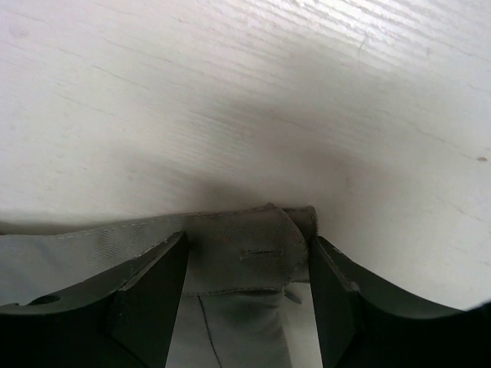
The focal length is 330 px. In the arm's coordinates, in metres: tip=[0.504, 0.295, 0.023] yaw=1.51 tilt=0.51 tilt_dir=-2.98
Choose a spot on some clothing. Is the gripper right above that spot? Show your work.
Clothing: pixel (76, 248)
Spot straight below the gripper: (248, 241)
Offset right in the image ≈ -0.083 m
Offset up in the image ≈ -0.007 m
Image right, in the arm's axes = (cos(yaw), sin(yaw)) = (cos(1.51), sin(1.51)) = (0.061, 0.998)
Image up, in the arm's axes = (-sin(yaw), cos(yaw)) = (-0.998, 0.061)
Move = offset right × image right + offset up × image up = -0.083 × (0.061, 0.998) + (-0.007) × (-0.998, 0.061) = (0.002, -0.083) m
New position = tip + move = (0.504, 0.295) + (0.002, -0.083) = (0.506, 0.212) m
Length of the move = √(0.002² + (-0.083)²) = 0.083 m
Lined up (within 0.02 m)? 0.083 ≥ 0.02, so no
